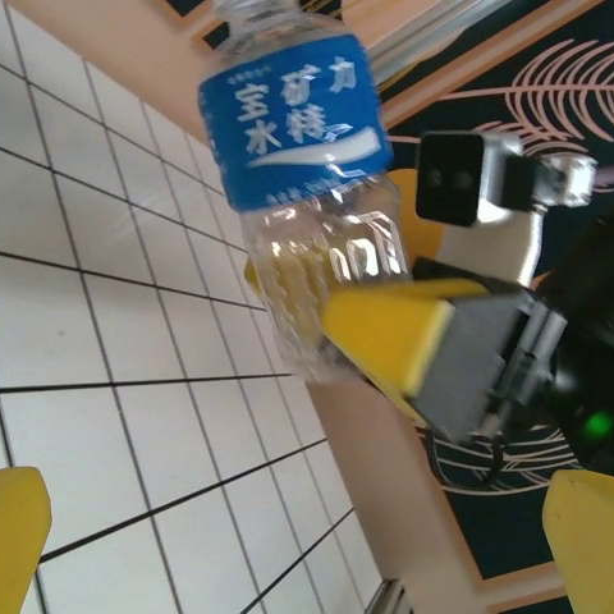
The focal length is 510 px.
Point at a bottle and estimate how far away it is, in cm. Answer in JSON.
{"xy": [287, 99], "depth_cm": 16.0}
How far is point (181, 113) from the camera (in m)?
0.741
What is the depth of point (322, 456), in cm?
68.3
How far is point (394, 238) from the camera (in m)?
0.185
